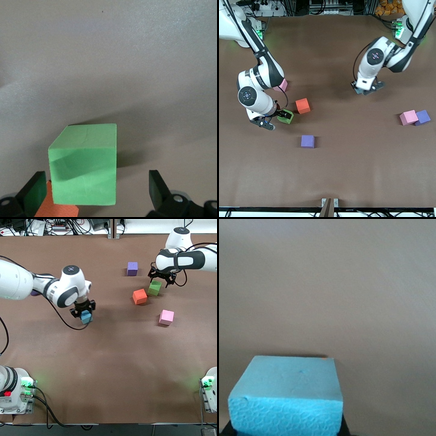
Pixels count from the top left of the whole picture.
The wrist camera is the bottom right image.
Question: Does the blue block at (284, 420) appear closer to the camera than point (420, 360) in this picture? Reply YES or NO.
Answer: YES

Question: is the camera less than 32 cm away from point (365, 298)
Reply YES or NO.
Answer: YES

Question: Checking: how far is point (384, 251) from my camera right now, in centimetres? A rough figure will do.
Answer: Depth: 16 cm.

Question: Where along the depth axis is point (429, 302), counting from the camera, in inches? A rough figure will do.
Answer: Maybe 7 in.

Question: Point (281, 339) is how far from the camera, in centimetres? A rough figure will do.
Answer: About 17 cm from the camera.

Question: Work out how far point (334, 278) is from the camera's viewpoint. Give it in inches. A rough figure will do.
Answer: The depth is 6 in.

